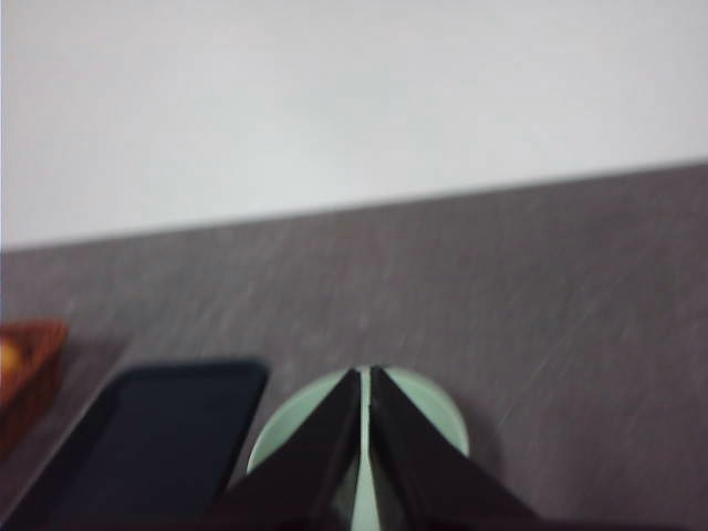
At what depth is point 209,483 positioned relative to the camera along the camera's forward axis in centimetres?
37.2

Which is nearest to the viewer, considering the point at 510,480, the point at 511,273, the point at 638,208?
the point at 510,480

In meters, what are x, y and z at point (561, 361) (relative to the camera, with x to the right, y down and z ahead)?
(0.163, 0.080, 0.414)

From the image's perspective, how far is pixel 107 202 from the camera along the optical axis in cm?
80.0

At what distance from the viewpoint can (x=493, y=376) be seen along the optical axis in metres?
0.414

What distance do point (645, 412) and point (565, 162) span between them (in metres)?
0.395

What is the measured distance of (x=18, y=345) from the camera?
1.624ft

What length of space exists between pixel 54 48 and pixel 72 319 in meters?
0.367

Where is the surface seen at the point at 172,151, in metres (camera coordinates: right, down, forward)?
(-0.280, -0.166, 0.735)

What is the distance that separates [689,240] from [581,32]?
0.871ft

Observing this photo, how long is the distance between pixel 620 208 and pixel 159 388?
21.45 inches

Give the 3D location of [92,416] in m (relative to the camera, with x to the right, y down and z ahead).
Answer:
(-0.250, 0.140, 0.463)

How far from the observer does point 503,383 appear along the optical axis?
0.406m

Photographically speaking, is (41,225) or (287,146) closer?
(287,146)

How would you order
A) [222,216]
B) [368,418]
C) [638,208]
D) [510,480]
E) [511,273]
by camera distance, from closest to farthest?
1. [368,418]
2. [510,480]
3. [511,273]
4. [638,208]
5. [222,216]

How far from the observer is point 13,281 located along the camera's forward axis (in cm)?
75.9

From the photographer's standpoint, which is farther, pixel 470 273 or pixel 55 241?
pixel 55 241

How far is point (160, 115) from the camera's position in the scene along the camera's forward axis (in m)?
0.707

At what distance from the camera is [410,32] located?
0.605 metres

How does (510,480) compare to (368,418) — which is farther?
(510,480)

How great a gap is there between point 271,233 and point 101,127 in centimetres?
29.0

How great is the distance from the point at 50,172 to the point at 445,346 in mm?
686

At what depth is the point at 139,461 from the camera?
0.405 meters
